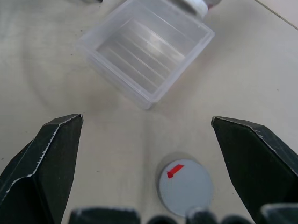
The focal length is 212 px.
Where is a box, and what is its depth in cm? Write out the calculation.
Pixel: (144, 53)
Edges: (111, 12), (181, 73)
Span in pixels = √((181 - 111)² + (73 - 12)²) = 93 px
True span ≈ 10.8 cm
Distance = focal length × true span / span in pixels = 212 × 10.8 / 93 = 24.6 cm
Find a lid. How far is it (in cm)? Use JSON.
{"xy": [186, 186], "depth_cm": 18.9}
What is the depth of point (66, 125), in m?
0.081
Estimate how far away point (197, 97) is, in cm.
22.6
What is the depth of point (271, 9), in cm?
28.8
